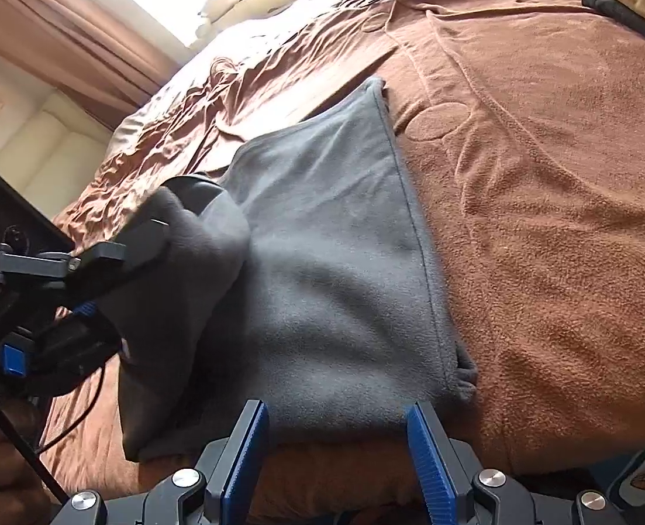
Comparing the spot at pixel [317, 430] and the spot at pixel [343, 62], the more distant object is the spot at pixel [343, 62].
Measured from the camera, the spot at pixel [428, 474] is 0.082 meters away.
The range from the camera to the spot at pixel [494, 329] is 0.148 meters.
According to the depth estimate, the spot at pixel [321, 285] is 0.202 meters from the camera.
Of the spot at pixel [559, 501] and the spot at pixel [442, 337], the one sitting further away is the spot at pixel [442, 337].
